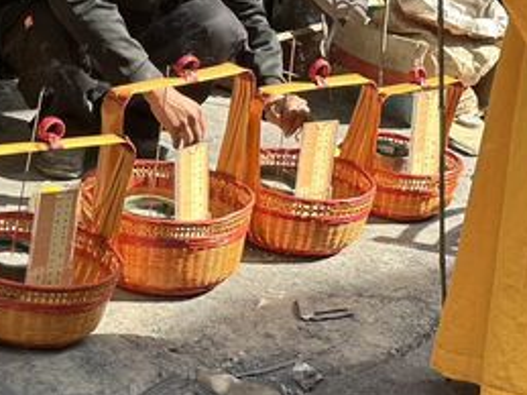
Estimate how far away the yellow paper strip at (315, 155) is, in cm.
374.6
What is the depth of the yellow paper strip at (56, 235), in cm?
299.2
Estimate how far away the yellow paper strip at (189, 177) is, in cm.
340.4
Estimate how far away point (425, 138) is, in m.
4.129
